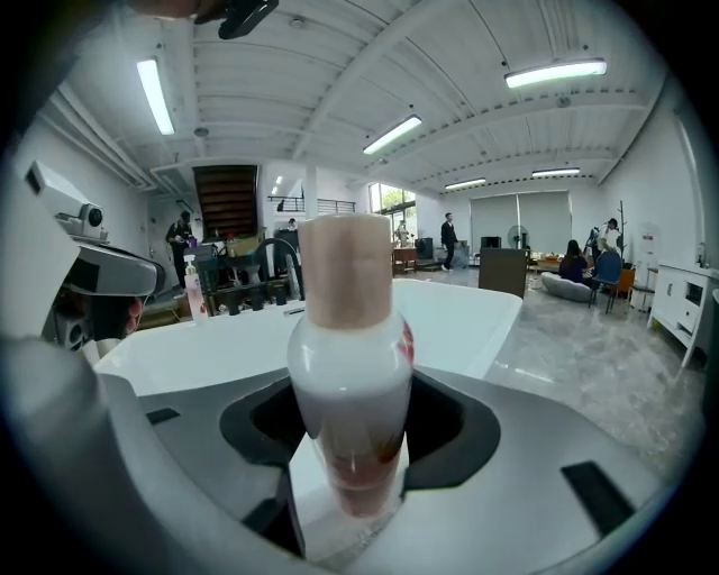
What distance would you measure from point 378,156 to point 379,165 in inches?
7.99

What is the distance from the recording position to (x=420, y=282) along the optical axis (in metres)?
0.974

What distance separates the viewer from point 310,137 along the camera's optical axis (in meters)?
2.163

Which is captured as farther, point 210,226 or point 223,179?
point 210,226

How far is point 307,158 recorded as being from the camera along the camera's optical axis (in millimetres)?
2914

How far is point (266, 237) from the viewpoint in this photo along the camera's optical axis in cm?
299.3

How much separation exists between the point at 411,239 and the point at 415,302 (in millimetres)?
5520

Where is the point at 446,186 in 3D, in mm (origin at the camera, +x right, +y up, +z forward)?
(2540, 2827, 4263)

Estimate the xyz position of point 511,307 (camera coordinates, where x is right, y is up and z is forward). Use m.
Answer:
(0.570, -0.090, 0.508)

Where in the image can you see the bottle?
(349, 347)

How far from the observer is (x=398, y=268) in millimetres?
4745

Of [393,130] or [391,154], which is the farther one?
[391,154]

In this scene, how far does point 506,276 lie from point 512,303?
122.2 cm

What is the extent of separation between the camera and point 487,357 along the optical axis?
283 millimetres

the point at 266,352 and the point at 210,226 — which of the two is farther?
the point at 210,226

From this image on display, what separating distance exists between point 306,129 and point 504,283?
334.2 centimetres

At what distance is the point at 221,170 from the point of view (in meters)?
2.457

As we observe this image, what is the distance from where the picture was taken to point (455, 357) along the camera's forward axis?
0.720 metres
